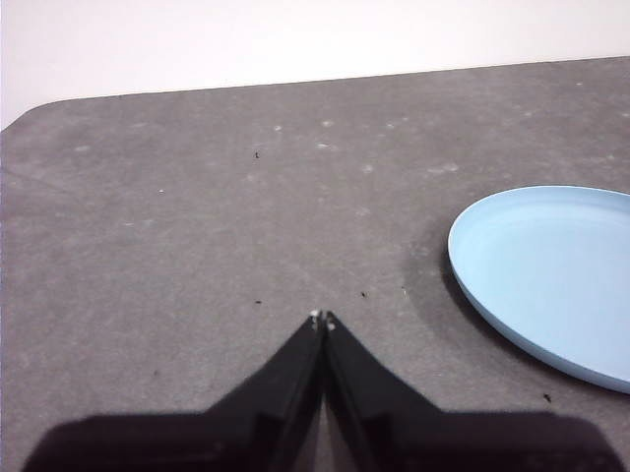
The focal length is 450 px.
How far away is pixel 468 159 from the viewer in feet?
1.566

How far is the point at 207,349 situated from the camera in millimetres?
271

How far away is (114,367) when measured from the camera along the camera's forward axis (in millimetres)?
262

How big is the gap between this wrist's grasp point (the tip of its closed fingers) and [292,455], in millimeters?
52

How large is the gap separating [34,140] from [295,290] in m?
0.448

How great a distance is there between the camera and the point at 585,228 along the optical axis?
0.353 meters

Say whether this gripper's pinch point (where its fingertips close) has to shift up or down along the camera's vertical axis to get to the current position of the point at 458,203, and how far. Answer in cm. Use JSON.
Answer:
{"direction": "up", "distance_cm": 5.7}

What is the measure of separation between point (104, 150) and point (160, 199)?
154 mm

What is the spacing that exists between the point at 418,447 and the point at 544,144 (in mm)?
525

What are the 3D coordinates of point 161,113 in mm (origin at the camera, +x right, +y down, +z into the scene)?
(-223, -172, 625)

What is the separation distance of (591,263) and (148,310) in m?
0.311

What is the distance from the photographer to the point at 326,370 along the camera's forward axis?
0.110m

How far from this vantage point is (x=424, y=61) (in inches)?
29.29

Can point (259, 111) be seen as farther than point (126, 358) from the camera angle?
Yes

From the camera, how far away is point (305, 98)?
65.7cm

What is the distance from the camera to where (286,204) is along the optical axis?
1.344ft

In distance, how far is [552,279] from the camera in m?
0.308

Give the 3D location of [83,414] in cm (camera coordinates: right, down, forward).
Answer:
(-12.6, 9.4, 23.7)

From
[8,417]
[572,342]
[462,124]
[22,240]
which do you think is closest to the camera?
[8,417]

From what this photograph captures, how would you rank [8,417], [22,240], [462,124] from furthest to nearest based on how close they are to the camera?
[462,124] > [22,240] > [8,417]

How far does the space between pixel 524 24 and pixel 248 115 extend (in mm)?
485

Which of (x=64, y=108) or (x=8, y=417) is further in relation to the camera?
(x=64, y=108)

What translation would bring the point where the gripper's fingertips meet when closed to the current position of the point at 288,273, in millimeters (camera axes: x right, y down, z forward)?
(-24, 1, 194)

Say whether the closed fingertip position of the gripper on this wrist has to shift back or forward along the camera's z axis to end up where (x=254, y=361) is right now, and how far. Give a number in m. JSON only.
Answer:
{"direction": "forward", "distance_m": 0.129}

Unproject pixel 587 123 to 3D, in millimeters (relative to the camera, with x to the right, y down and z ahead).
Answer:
(322, -138, 547)

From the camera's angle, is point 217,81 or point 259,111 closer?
point 259,111

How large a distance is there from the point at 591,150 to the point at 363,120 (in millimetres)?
261
